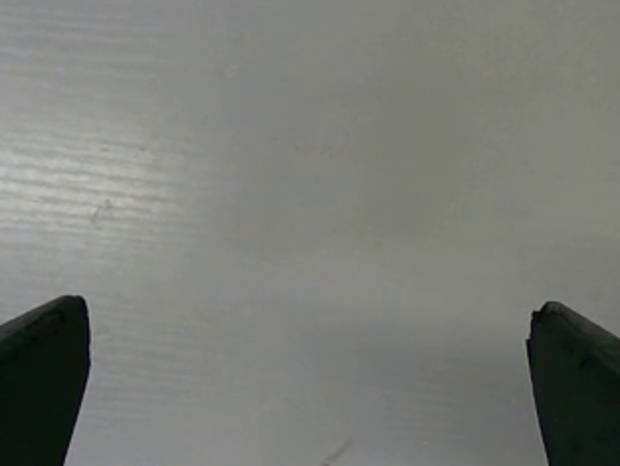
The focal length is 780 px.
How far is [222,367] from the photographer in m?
0.277

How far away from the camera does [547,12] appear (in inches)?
10.87

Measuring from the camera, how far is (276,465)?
27.6 centimetres

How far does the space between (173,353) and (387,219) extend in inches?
3.52

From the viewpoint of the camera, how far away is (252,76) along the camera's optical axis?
0.278 m

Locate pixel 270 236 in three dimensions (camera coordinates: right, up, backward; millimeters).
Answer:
(-14, -1, -277)

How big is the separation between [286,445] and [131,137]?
0.122m

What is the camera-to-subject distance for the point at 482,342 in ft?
0.903

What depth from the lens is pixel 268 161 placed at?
27.7cm

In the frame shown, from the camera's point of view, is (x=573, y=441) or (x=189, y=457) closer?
(x=573, y=441)

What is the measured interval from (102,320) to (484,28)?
6.75 inches

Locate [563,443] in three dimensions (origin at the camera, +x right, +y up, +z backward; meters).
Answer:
(0.042, -0.034, -0.126)

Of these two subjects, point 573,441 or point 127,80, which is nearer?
point 573,441

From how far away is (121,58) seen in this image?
279 mm

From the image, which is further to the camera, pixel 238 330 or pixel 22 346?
pixel 238 330

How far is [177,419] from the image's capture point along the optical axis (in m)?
0.277

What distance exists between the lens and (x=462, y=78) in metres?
0.276

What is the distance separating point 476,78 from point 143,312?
0.475 feet

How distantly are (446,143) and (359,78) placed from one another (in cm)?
3.9

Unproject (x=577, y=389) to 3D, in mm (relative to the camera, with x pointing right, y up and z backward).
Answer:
(41, -24, -119)

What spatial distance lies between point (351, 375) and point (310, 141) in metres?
0.084
